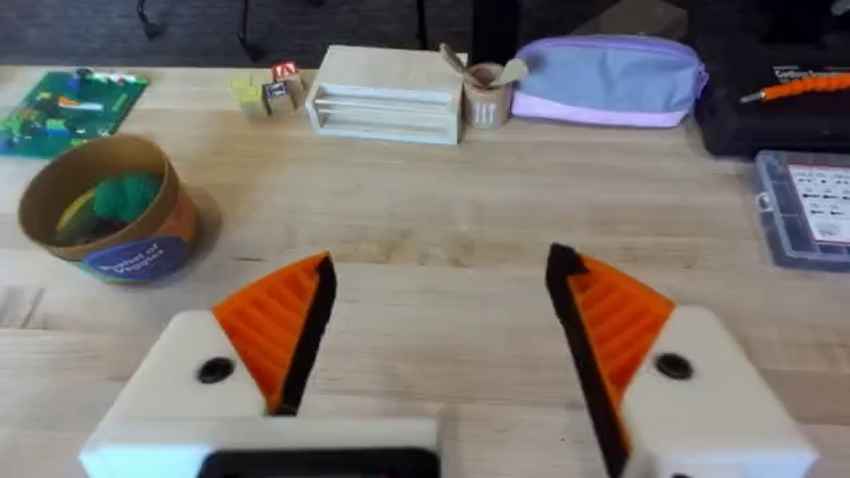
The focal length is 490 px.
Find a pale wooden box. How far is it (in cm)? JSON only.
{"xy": [385, 92], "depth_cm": 61.1}
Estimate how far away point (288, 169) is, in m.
0.614
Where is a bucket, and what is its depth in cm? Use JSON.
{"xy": [137, 254], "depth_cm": 46.8}
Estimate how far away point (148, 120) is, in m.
0.676
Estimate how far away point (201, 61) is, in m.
2.068
